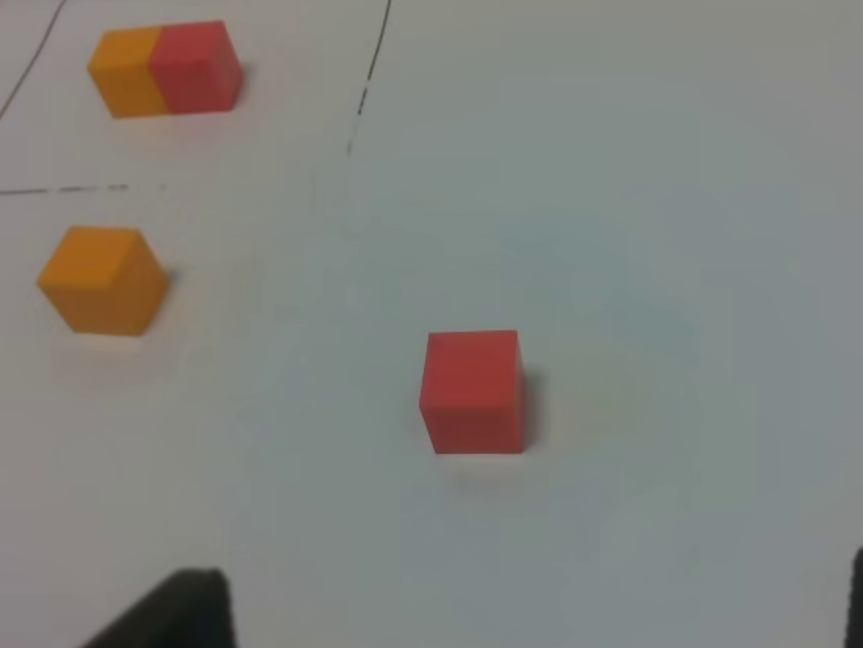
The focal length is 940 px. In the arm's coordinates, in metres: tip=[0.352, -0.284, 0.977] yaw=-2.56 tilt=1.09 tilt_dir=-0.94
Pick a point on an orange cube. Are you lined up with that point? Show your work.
Orange cube: pixel (100, 279)
Where the gripper would land, going straight down: below the image
Error right in the image ≈ -0.220 m
Error up in the image ≈ 0.280 m
Image right, in the arm's axes = (cos(yaw), sin(yaw)) = (cos(-2.56), sin(-2.56)) = (-0.836, -0.549)
Image up, in the arm's axes = (-sin(yaw), cos(yaw)) = (0.549, -0.836)
Move = error right * image right + error up * image up = -0.220 * (-0.836, -0.549) + 0.280 * (0.549, -0.836) = (0.338, -0.113) m
New position = tip + move = (0.352, -0.284) + (0.338, -0.113) = (0.690, -0.397) m
Length of the move = sqrt(0.338^2 + (-0.113)^2) = 0.356 m
Lined up (within 0.02 m)? 0.356 >= 0.02, so no
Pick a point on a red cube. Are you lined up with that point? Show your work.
Red cube: pixel (474, 392)
Where the gripper would land, going straight down: below the image
Error right in the image ≈ -0.035 m
Error up in the image ≈ 0.191 m
Image right, in the arm's axes = (cos(yaw), sin(yaw)) = (cos(-2.56), sin(-2.56)) = (-0.836, -0.549)
Image up, in the arm's axes = (-sin(yaw), cos(yaw)) = (0.549, -0.836)
Move = error right * image right + error up * image up = -0.035 * (-0.836, -0.549) + 0.191 * (0.549, -0.836) = (0.134, -0.140) m
New position = tip + move = (0.352, -0.284) + (0.134, -0.140) = (0.486, -0.424) m
Length of the move = sqrt(0.134^2 + (-0.140)^2) = 0.194 m
Lined up (within 0.02 m)? 0.194 >= 0.02, so no
